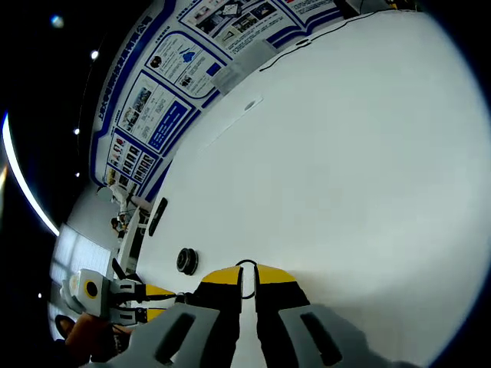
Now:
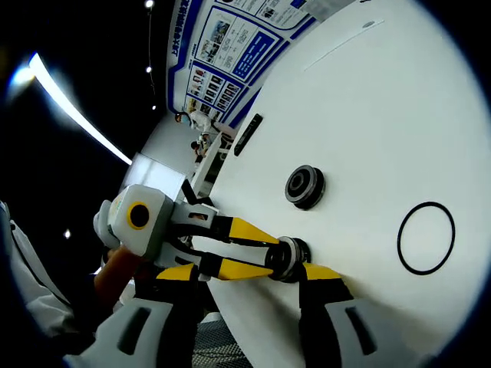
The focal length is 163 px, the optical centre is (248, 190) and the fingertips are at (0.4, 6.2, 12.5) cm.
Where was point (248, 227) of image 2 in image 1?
[155, 288]
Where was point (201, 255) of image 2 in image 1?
[134, 310]
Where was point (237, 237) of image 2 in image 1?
[151, 294]
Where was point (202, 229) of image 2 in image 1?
[130, 294]
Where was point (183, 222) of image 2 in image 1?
[118, 292]
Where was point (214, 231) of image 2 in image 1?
[137, 294]
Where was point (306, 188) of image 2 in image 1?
[185, 262]
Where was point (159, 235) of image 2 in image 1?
[105, 302]
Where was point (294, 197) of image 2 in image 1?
[180, 268]
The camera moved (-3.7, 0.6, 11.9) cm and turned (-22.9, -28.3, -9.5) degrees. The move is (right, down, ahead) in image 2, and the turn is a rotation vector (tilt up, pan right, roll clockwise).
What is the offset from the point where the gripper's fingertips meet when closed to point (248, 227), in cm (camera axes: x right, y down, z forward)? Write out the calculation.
Same point in image 1: (155, 288)
Lens distortion: too large to triangulate
Estimated depth ≈ 14.7 cm
Right of the camera = (x − centre x) × depth / focal length = (248 − 248) × 14.7 / 163 = 0.0 cm
Down from the camera = (y − centre y) × depth / focal length = (227 − 190) × 14.7 / 163 = 3.3 cm
Offset = (right, down, depth) − fingertips = (0.0, 3.3, 14.7) − (0.4, 6.2, 12.5) = (-0.4, -2.9, 2.2) cm
If I closed now, would that point be between the fingertips? no
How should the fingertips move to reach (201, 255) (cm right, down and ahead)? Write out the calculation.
Same point in image 1: (134, 310)
Lens distortion: too large to triangulate
Estimated depth ≈ 14.3 cm
Right of the camera ≈ -4.6 cm
Down from the camera ≈ 6.3 cm
Offset = (right, down, depth) − fingertips = (-4.6, 6.3, 14.3) − (0.4, 6.2, 12.5) = (-5.0, 0.1, 1.8) cm
If I closed now, would that point be between the fingertips? no
